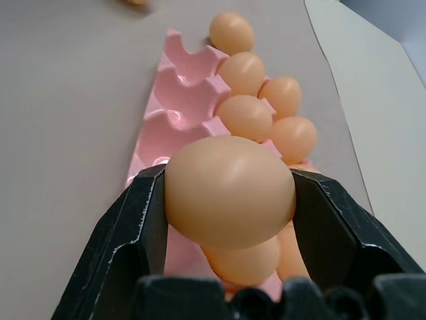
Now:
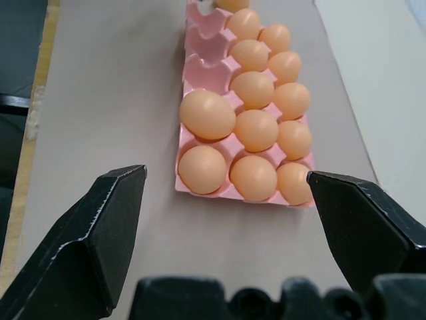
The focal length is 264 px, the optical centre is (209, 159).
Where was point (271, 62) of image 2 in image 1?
[276, 129]
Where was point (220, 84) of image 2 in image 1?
hidden
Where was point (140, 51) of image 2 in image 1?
[84, 93]
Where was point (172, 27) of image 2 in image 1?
[142, 63]
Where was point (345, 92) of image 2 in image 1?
[361, 168]
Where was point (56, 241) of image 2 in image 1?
on the gripper
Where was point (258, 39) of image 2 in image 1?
[259, 94]
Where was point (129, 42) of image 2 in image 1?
[69, 77]
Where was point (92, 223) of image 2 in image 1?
on the gripper
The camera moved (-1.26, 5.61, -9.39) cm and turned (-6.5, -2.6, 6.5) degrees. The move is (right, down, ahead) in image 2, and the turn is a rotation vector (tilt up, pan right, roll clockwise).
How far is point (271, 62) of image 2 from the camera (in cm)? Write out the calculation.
Same point in image 1: (276, 129)
Lens distortion: small
Without the rotation = (276, 129) rotated by (6.5, 2.6, -6.5) degrees = (285, 89)
Shift in y = 89 - 62 = 27 px
Pixels from centre = 89 - 159 = -70 px
Depth = (focal length * move down - pixels from centre * move ahead) / shift = (264 * 5.61 - (-70) * (-9.39)) / 27 = (1481.04 - 657.3) / 27 = 823.74 / 27 = 30.5 cm
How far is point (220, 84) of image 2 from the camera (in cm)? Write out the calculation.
Same point in image 1: hidden, so can't triangulate
Depth by eye ~ 26.5 cm
